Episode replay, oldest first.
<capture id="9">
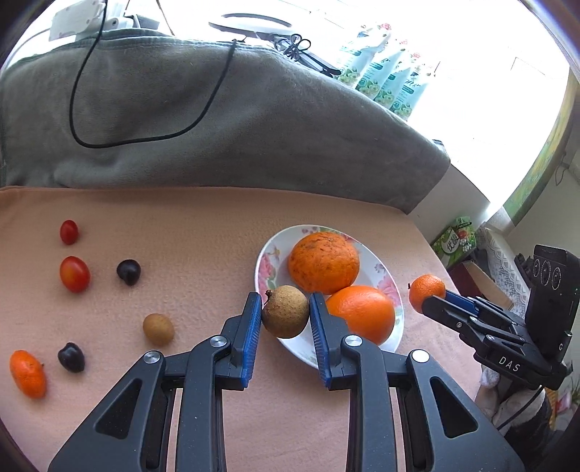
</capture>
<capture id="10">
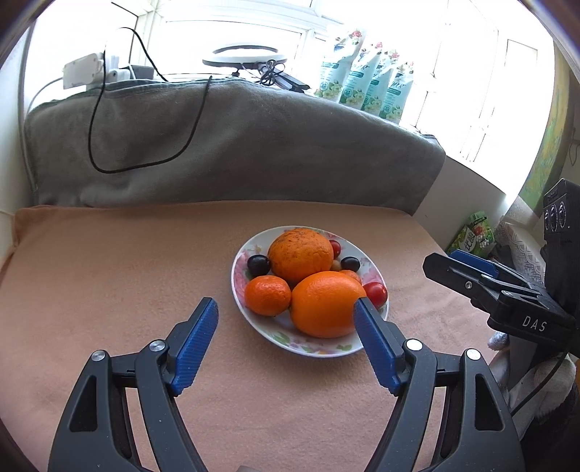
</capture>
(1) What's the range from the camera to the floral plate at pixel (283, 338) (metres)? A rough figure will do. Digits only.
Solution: 0.18
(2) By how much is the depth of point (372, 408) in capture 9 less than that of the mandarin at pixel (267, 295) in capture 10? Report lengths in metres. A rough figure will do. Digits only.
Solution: 0.14
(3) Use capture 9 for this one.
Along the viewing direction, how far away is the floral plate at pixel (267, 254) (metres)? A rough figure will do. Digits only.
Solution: 0.22
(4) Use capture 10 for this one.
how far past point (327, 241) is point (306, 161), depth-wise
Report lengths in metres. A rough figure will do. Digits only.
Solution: 0.08
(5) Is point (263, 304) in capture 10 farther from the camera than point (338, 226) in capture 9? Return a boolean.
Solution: False
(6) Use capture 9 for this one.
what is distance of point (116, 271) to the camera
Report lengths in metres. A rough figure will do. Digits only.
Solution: 0.17
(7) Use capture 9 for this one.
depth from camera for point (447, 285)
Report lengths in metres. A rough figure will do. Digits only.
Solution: 0.37
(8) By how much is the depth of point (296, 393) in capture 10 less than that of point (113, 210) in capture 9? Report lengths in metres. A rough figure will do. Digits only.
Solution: 0.04
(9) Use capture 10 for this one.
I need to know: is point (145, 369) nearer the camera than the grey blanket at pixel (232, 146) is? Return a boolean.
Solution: True
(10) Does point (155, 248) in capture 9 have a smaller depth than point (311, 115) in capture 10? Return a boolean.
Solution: True
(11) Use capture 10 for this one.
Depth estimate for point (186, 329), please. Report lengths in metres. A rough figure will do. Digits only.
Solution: 0.08
